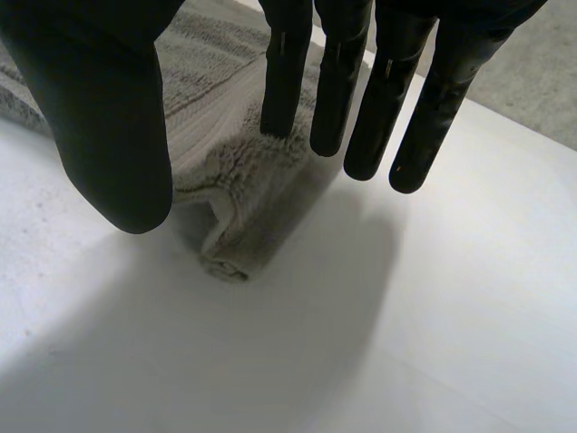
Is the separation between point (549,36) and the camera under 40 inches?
Yes.
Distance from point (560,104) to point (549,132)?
1.6 inches.
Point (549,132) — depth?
21.2 inches.
